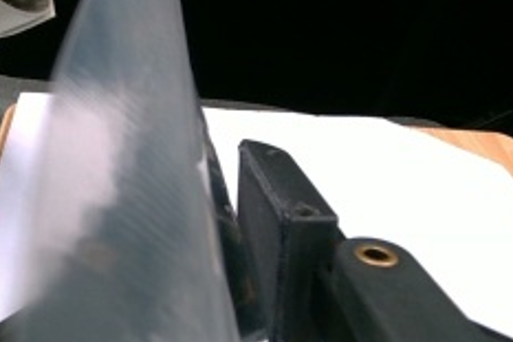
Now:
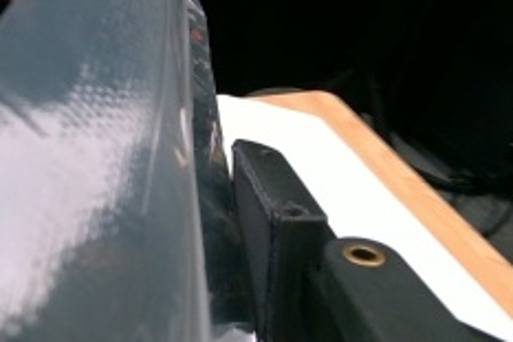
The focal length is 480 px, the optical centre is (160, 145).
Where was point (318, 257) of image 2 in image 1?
on the gripper
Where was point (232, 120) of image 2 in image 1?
[394, 152]
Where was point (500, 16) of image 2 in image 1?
out of view
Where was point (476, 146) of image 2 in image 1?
out of view
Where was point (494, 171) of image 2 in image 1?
out of view
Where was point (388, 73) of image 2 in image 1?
out of view
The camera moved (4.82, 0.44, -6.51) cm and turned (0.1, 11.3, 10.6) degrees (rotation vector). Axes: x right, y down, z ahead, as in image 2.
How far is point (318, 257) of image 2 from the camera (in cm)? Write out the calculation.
In image 1: it moves with the camera, so can't triangulate
Depth by eye ≈ 7.6 cm
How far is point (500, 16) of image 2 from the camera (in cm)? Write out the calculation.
In image 1: out of view, so can't triangulate
Depth by eye ≈ 132.8 cm
